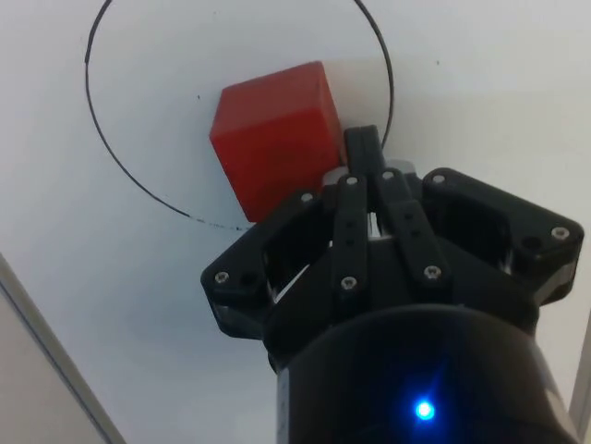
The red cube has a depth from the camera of 225 millimeters.
